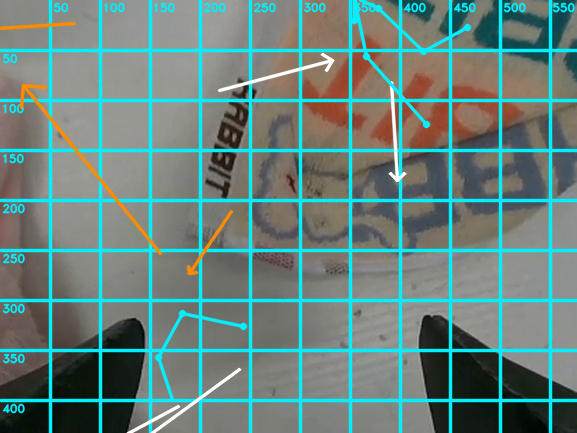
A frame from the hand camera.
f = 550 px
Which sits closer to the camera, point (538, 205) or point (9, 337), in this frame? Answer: Point (9, 337)
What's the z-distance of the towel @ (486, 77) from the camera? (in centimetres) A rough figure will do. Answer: 23cm
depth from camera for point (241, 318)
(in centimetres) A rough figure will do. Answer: 23cm
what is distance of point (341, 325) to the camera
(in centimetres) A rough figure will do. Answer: 24cm
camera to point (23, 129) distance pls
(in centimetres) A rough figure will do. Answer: 22cm
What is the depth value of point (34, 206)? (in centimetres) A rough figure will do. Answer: 22cm
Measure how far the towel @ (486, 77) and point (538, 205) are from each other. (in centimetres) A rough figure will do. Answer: 6cm
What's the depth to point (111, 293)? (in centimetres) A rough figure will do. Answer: 23cm
